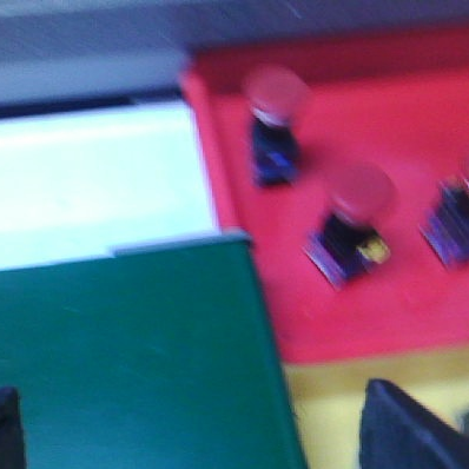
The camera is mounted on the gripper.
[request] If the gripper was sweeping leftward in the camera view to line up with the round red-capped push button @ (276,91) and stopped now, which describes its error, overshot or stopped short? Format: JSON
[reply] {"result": "overshot"}
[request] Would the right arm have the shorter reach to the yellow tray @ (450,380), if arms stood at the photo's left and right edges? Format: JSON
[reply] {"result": "yes"}
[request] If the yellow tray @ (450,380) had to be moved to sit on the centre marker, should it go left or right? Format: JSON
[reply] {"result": "left"}
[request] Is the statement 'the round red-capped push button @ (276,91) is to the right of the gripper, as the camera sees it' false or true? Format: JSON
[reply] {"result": "true"}
